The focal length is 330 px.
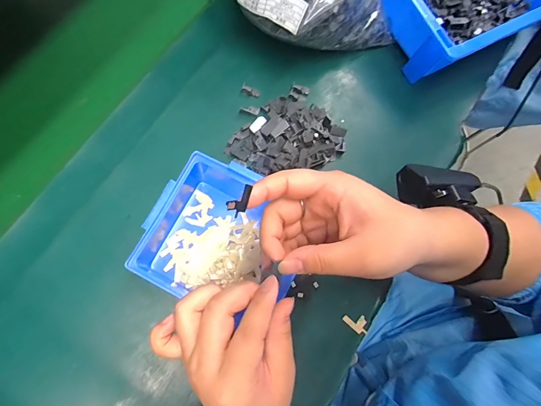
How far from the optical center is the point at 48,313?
296 millimetres

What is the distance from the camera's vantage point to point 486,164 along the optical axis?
1.297m

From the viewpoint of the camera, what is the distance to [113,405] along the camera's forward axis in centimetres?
29.9

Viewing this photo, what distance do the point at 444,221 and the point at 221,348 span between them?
180 mm

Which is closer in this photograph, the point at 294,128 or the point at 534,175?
the point at 294,128

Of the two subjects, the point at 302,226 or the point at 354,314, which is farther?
the point at 354,314

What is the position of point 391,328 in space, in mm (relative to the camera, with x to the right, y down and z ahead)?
(159, 166, 457)

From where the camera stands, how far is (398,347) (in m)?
0.392

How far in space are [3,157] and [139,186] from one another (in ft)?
0.589

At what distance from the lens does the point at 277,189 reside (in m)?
0.223

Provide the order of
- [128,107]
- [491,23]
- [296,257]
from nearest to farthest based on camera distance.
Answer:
[296,257], [128,107], [491,23]

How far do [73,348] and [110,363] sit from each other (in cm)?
3.7

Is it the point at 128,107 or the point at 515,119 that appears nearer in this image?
the point at 128,107

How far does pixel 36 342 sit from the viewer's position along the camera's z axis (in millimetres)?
291

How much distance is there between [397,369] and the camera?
1.235ft

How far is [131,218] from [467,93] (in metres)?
0.431

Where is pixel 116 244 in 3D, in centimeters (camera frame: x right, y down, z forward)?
(-16.0, 4.2, 33.1)

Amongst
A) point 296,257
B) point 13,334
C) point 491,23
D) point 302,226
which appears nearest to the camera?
point 296,257

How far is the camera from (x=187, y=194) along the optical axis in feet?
1.146

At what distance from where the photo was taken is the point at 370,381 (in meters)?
0.387

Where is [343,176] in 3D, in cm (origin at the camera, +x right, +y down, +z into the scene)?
(4.9, -1.8, 22.9)

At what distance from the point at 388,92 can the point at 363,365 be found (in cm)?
33.5

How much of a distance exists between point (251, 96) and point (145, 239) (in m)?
0.214
